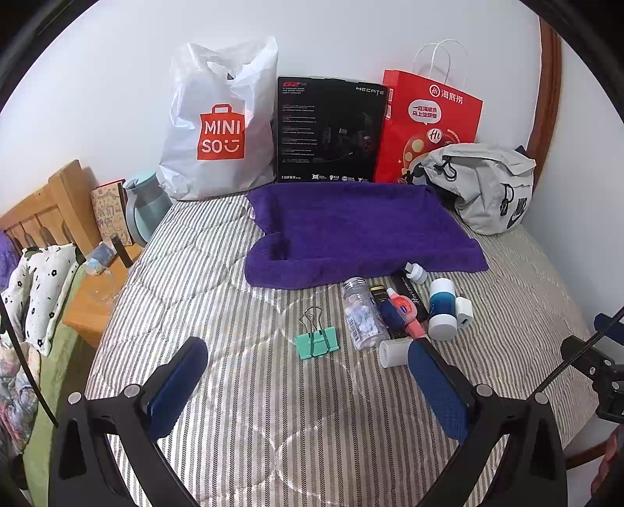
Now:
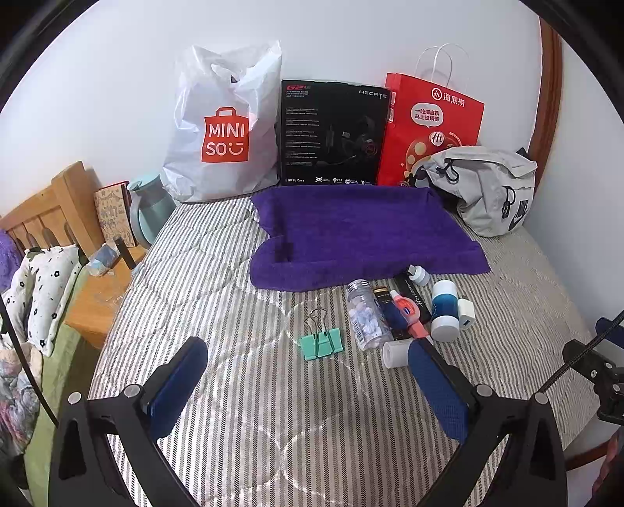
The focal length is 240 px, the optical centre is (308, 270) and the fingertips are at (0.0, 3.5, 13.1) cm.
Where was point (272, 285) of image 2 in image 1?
[267, 283]
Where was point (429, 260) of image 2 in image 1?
[426, 257]
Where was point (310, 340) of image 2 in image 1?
[305, 339]
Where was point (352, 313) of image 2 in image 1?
[348, 311]
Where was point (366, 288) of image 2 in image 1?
[362, 286]
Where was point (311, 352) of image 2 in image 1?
[307, 351]
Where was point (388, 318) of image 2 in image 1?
[385, 316]
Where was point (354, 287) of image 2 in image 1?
[350, 285]
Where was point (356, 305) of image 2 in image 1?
[352, 303]
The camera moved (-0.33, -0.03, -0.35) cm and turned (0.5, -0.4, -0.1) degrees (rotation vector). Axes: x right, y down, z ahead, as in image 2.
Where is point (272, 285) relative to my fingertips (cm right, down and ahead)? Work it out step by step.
In image 1: (267, 283)
Lens distortion: small
With the camera's turn undone = (267, 283) rotated by (-0.5, 0.4, 0.1) degrees = (269, 285)
Shift in x = 269 − 272 = -3 px, too small to triangulate
Depth by eye ≈ 29.7 cm
Right of the camera = (x − centre x) × depth / focal length = (272 − 308) × 29.7 / 240 = -4.5 cm
Down from the camera = (y − centre y) × depth / focal length = (285 − 270) × 29.7 / 240 = 1.9 cm
Offset = (right, down, depth) − fingertips = (-4.5, 1.9, 29.7) − (0.0, 3.5, 13.1) = (-4.5, -1.6, 16.6) cm
Would the fingertips close on that exact spot? no
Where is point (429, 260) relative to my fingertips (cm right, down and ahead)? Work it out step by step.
In image 1: (426, 257)
Lens distortion: small
With the camera's turn undone = (426, 257) rotated by (-0.5, 0.4, 0.1) degrees = (428, 259)
Shift in x = 428 − 429 = -1 px, too small to triangulate
Depth by eye ≈ 30.8 cm
Right of the camera ≈ 17.0 cm
Down from the camera ≈ -1.4 cm
Offset = (right, down, depth) − fingertips = (17.0, -1.4, 30.8) − (0.0, 3.5, 13.1) = (17.0, -4.9, 17.7) cm
Would the fingertips close on that exact spot? no
